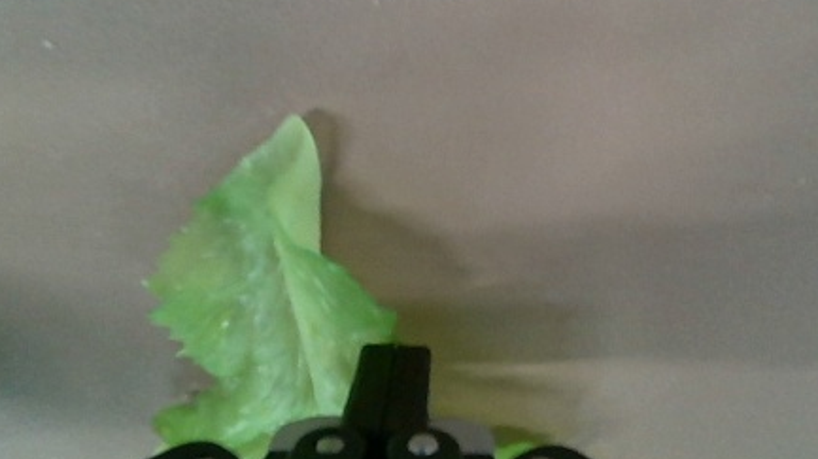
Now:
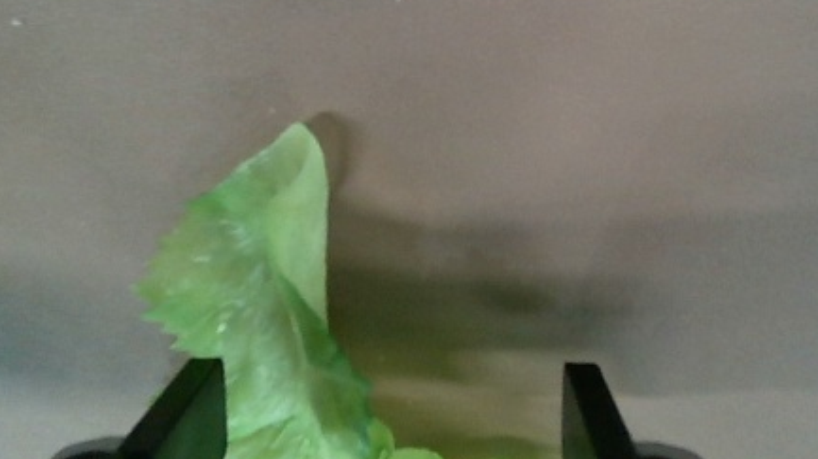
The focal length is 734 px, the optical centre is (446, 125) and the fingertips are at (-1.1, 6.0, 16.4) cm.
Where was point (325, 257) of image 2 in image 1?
[321, 248]
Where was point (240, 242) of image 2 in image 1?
[243, 239]
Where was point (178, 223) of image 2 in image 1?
[186, 224]
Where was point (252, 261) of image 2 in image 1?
[253, 257]
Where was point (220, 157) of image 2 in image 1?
[224, 159]
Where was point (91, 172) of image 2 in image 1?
[107, 182]
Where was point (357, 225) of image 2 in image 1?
[350, 216]
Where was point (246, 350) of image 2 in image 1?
[248, 348]
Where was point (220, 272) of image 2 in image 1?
[224, 269]
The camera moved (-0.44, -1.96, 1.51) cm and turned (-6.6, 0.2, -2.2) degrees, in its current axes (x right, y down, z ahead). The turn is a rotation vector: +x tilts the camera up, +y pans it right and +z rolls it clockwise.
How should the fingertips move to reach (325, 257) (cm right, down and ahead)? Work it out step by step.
Same point in image 1: (321, 248)
Lens distortion: small
Without the rotation = (321, 248) rotated by (6.6, -0.2, 2.2) degrees = (317, 158)
Shift in y = 158 - 257 = -99 px
Pixels from centre = 158 - 125 = 33 px
Depth = (focal length * move down - pixels from centre * move ahead) / shift = (734 * (-1.96) - 33 * 1.51) / (-99) = (-1438.64 - 49.83) / (-99) = -1488.47 / (-99) = 15.0 cm
Right of the camera = (x - centre x) * depth / focal length = (325 - 446) * 15.0 / 734 = -2.5 cm
Down from the camera = (y - centre y) * depth / focal length = (257 - 125) * 15.0 / 734 = 2.7 cm
Offset = (right, down, depth) - fingertips = (-2.5, 2.7, 15.0) - (-1.1, 6.0, 16.4) = (-1.4, -3.3, -1.4) cm
Between the fingers? no
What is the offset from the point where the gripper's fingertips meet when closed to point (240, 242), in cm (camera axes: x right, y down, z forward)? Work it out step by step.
Same point in image 1: (243, 239)
Lens distortion: small
Without the rotation = (243, 239) rotated by (6.6, -0.2, 2.2) degrees = (240, 146)
Shift in y = 146 - 242 = -96 px
Pixels from centre = 146 - 125 = 21 px
Depth = (focal length * move down - pixels from centre * move ahead) / shift = (734 * (-1.96) - 21 * 1.51) / (-96) = (-1438.64 - 31.71) / (-96) = -1470.35 / (-96) = 15.3 cm
Right of the camera = (x - centre x) * depth / focal length = (240 - 446) * 15.3 / 734 = -4.3 cm
Down from the camera = (y - centre y) * depth / focal length = (242 - 125) * 15.3 / 734 = 2.4 cm
Offset = (right, down, depth) - fingertips = (-4.3, 2.4, 15.3) - (-1.1, 6.0, 16.4) = (-3.2, -3.6, -1.1) cm
Between the fingers? no
